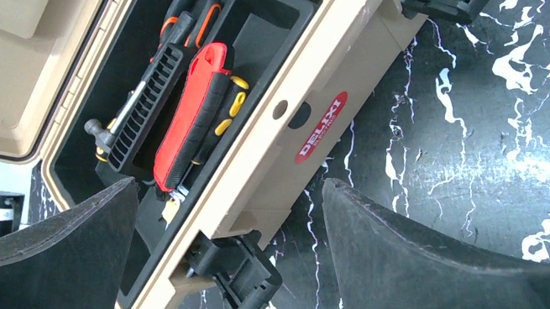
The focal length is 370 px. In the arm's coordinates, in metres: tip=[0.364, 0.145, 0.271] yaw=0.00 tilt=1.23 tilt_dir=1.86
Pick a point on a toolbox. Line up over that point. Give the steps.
Toolbox: at (32, 54)
Going straight down, the gripper lands at: (396, 212)
Error right in the image ≈ -0.297 m
Error up in the image ≈ 0.172 m
Image right, in the arm's axes = (cos(yaw), sin(yaw)) = (cos(0.00), sin(0.00)) = (1.000, 0.000)
Image up, in the arm's axes = (-sin(yaw), cos(yaw)) = (0.000, 1.000)
Move = error right × image right + error up × image up = -0.297 × (1.000, 0.000) + 0.172 × (0.000, 1.000) = (-0.297, 0.172) m
New position = tip + move = (0.364, 0.145) + (-0.297, 0.172) = (0.067, 0.317) m
Distance to move = √((-0.297)² + 0.172²) = 0.343 m
Lined up before moving (within 0.02 m)? 0.343 ≥ 0.02, so no
